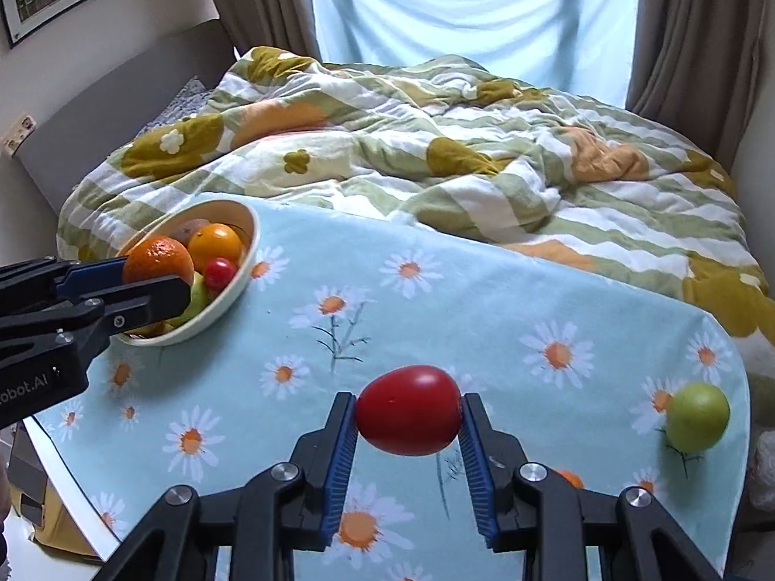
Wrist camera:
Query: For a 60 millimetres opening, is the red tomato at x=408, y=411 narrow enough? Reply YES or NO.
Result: YES.
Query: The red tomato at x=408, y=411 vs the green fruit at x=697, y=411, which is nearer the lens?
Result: From the camera's viewpoint, the closer of the red tomato at x=408, y=411 and the green fruit at x=697, y=411 is the red tomato.
